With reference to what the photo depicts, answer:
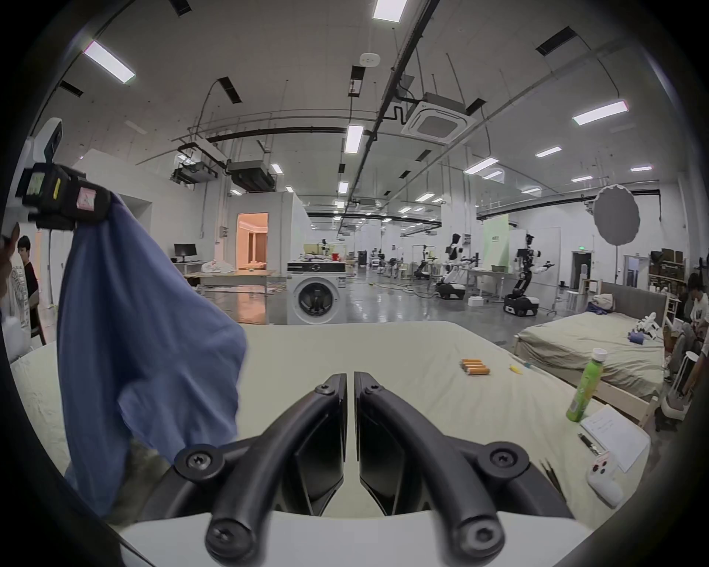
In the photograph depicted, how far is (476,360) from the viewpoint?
23.33 inches

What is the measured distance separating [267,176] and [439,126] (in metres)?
4.966

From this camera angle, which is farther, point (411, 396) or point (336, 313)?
point (336, 313)

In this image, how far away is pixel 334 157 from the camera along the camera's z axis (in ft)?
24.540

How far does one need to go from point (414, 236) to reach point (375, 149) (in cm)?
368.5

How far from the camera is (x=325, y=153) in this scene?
731.9 centimetres

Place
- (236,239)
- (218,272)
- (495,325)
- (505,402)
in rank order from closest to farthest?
1. (505,402)
2. (218,272)
3. (495,325)
4. (236,239)

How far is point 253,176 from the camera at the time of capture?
4.972 metres

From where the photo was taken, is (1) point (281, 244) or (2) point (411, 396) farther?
(1) point (281, 244)

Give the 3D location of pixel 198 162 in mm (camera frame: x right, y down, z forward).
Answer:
(-4276, -3345, 4064)

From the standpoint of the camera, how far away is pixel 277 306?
372.1cm

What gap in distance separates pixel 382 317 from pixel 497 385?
2.714 m

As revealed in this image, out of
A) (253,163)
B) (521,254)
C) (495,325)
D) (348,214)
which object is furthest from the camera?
(348,214)

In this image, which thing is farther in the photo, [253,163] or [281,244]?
[281,244]

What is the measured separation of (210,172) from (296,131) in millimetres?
3143

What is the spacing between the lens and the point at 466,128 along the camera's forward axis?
2594mm

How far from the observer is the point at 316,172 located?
25.548 feet

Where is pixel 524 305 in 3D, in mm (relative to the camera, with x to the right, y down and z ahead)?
(3001, 376, 2905)

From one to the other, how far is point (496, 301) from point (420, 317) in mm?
2601

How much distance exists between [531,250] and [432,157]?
19.548 ft

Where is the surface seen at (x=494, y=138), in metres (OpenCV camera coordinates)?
(4.530, -4.717, 4.713)

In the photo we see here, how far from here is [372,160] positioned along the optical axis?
7.533 m

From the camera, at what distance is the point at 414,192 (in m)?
7.972
